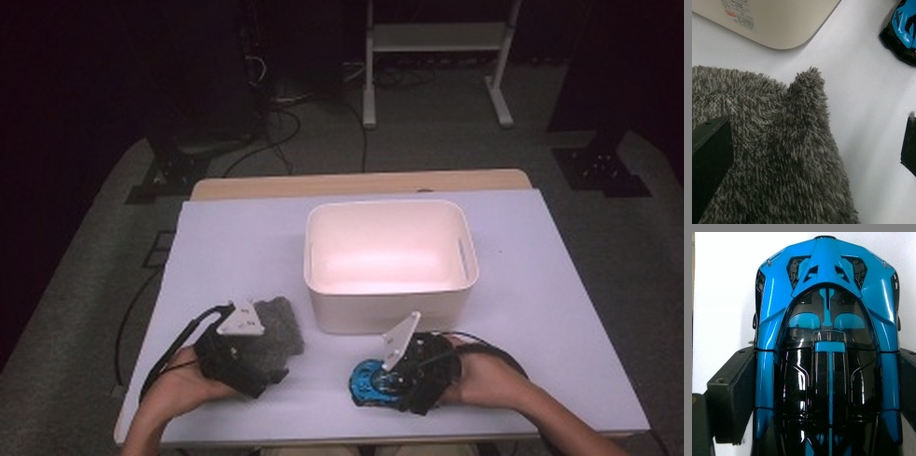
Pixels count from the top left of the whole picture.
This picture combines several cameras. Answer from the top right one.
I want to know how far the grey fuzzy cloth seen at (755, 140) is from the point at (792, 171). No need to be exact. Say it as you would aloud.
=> three centimetres
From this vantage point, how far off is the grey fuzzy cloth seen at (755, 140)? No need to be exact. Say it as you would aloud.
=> twelve centimetres
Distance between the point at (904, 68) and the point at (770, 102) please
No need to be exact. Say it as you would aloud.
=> twelve centimetres
